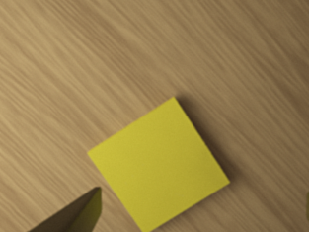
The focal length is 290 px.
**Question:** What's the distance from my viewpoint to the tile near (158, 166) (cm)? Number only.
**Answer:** 22.7

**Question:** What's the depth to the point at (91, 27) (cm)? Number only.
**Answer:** 21.5

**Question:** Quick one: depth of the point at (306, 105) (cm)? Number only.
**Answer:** 21.8

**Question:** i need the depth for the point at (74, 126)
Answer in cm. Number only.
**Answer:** 23.2

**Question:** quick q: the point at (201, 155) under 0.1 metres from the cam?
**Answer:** no

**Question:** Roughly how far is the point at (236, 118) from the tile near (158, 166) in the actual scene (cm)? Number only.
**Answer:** 6.9

